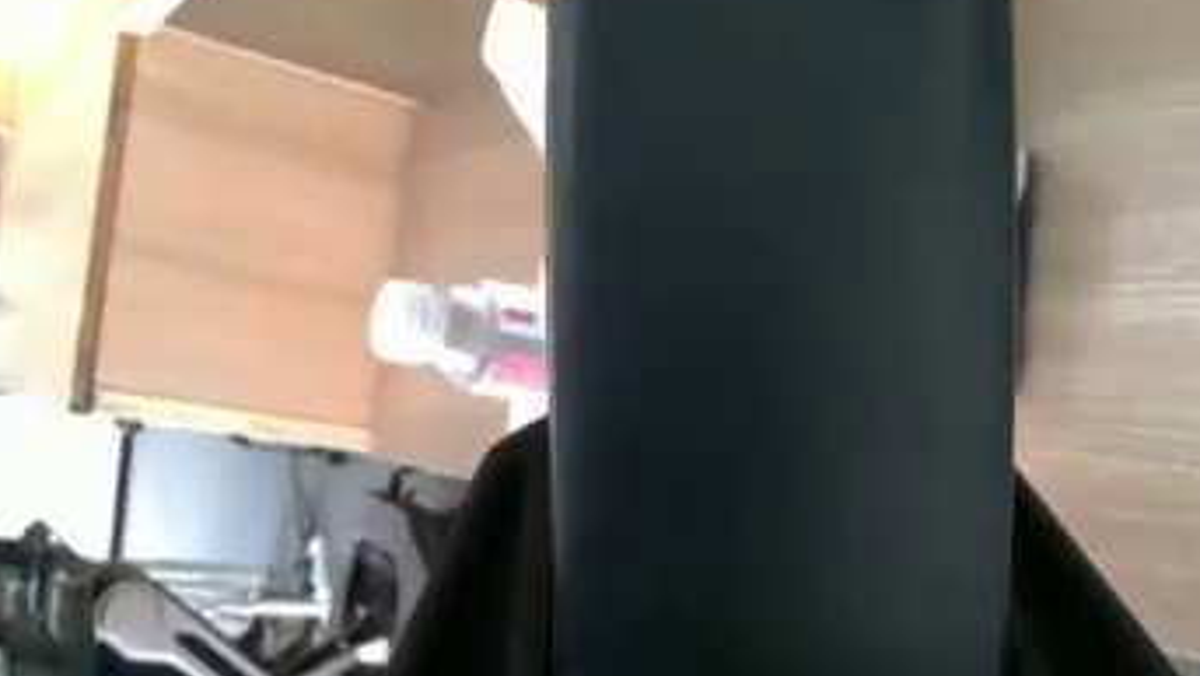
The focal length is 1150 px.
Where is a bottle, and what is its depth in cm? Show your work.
Location: (467, 330)
Endpoints: (460, 285), (460, 387)
Apparent size = 387 - 285 = 102 px
True size ≈ 4.9 cm
Depth = focal length * true size / apparent size = 1150 * 4.9 / 102 = 55.2 cm
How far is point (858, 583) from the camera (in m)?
0.087
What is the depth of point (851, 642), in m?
0.088
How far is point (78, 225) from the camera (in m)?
1.010
